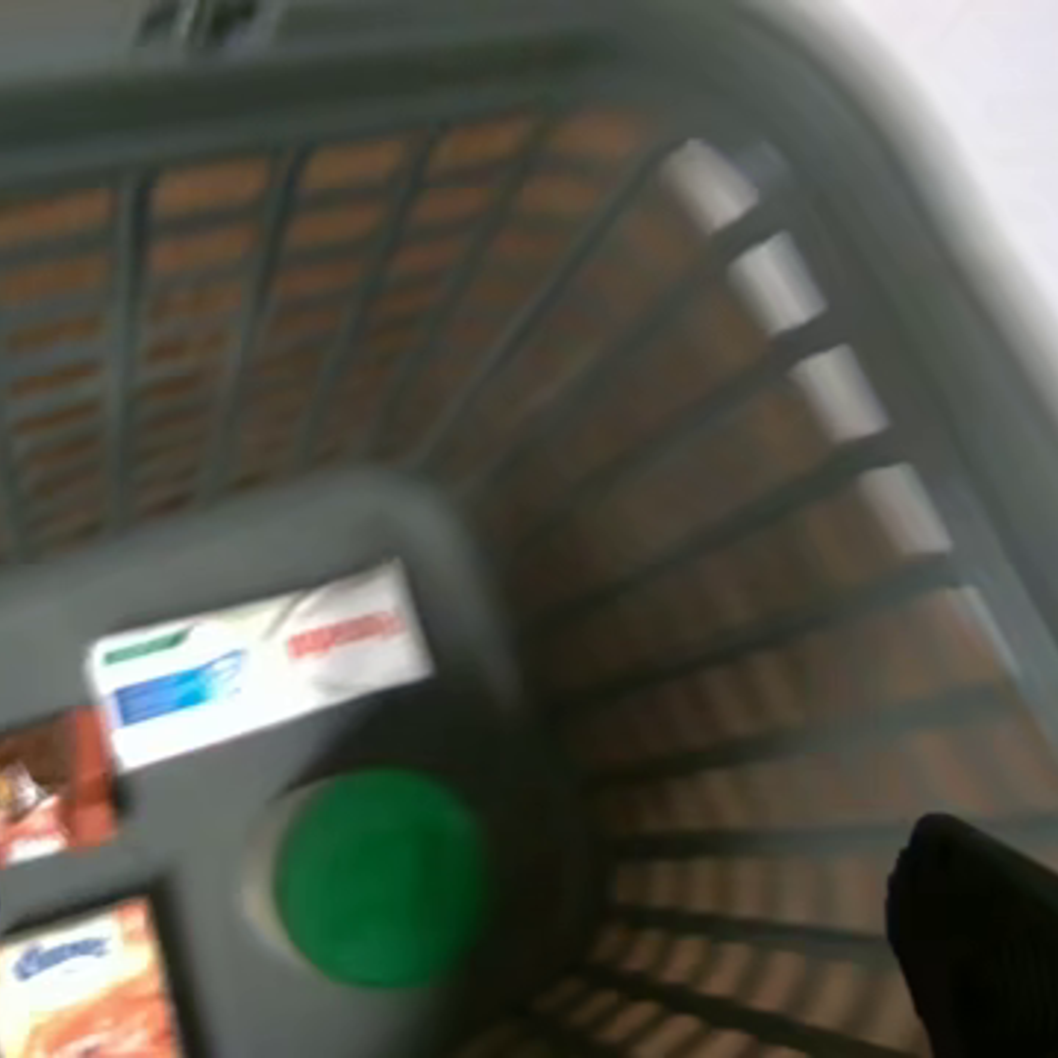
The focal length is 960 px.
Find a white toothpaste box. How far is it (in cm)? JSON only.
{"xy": [204, 677], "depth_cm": 35.2}
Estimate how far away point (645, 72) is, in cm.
22.4
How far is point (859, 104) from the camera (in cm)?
23.4
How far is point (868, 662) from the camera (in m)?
0.26
